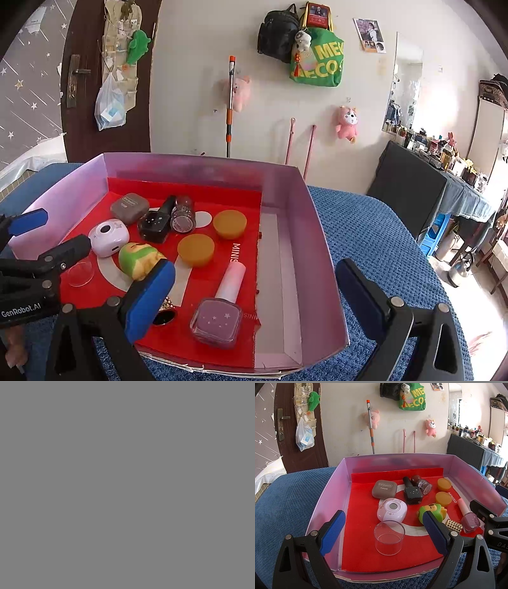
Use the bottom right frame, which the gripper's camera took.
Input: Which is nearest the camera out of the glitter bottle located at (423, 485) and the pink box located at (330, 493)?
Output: the pink box
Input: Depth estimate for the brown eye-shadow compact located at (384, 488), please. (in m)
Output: approx. 0.210m
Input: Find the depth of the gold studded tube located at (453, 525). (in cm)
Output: approx. 12.8cm
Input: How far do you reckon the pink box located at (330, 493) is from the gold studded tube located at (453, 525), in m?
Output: approx. 0.203m
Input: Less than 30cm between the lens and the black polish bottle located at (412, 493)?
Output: yes
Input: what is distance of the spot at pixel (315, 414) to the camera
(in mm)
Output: approx. 789mm
